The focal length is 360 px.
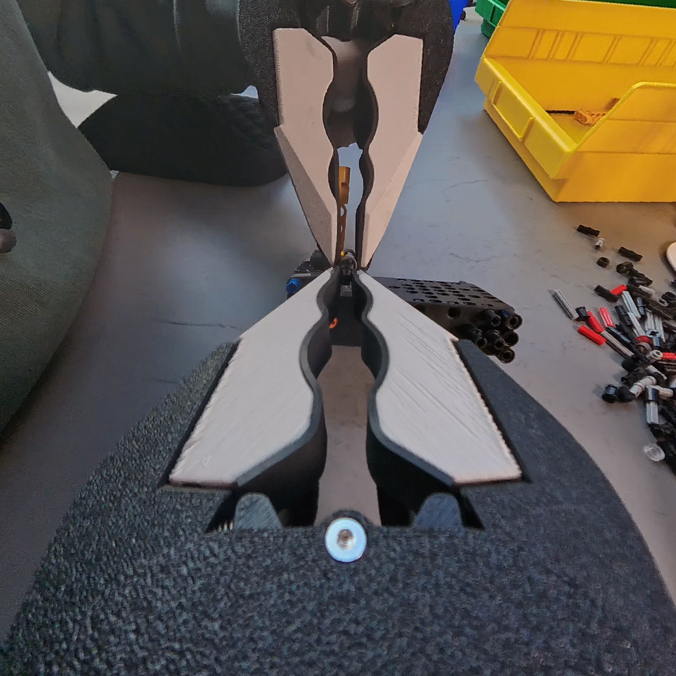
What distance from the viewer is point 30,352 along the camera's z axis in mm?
176

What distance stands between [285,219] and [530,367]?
19.8 centimetres

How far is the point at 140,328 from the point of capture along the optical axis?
21.1cm

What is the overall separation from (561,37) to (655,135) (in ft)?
0.64

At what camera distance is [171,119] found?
0.30 m

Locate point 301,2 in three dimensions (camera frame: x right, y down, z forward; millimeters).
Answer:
(-16, -145, 143)

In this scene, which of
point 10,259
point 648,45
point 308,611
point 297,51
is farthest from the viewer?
point 648,45

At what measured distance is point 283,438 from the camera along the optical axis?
0.239ft

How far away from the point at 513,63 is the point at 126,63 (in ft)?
1.26

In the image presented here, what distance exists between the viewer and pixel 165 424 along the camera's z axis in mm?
76

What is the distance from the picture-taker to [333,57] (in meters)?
0.14

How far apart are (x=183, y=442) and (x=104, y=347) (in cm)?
16.4

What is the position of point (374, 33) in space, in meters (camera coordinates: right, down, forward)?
(0.017, -0.140, 0.152)

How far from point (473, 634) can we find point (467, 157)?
15.13 inches

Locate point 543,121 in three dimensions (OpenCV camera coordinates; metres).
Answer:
(0.174, -0.184, 0.283)

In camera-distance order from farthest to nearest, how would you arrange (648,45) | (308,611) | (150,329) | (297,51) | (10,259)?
(648,45), (150,329), (10,259), (297,51), (308,611)

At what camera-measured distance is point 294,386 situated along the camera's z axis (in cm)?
8.4

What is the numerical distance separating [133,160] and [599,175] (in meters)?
0.38

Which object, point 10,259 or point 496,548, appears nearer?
point 496,548

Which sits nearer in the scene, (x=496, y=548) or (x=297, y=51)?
(x=496, y=548)

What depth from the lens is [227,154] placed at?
0.928 feet

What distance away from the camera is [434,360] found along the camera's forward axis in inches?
3.55
